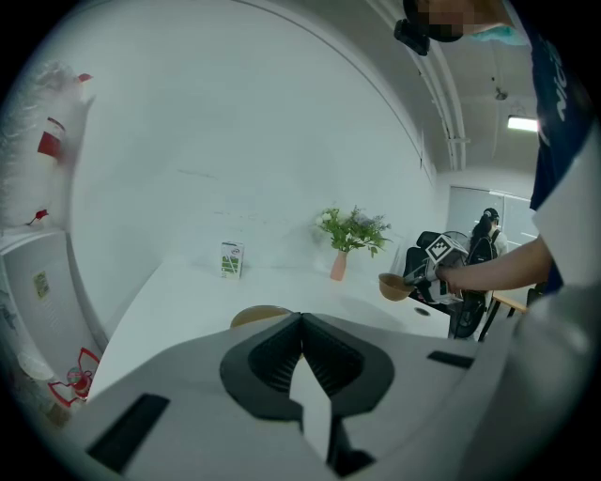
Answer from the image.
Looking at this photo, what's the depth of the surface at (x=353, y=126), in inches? about 25.7 inches
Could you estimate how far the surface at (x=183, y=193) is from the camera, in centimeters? about 36.1 centimeters
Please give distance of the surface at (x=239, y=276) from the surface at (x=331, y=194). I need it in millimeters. about 548 millimeters
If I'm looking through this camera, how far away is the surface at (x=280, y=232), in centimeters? about 57.4 centimeters
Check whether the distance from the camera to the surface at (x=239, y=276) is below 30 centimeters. no
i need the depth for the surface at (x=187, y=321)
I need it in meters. about 0.197 meters
